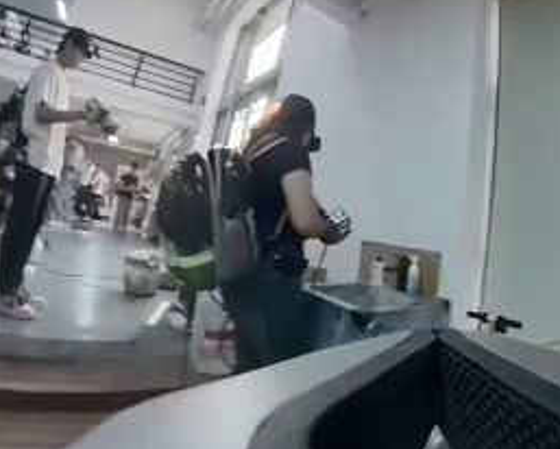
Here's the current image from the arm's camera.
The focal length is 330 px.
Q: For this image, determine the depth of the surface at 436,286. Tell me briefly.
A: Maybe 1.39 m.
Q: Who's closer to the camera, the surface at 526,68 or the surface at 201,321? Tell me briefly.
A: The surface at 526,68.
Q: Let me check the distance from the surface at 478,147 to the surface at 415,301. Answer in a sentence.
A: The distance is about 0.77 m.
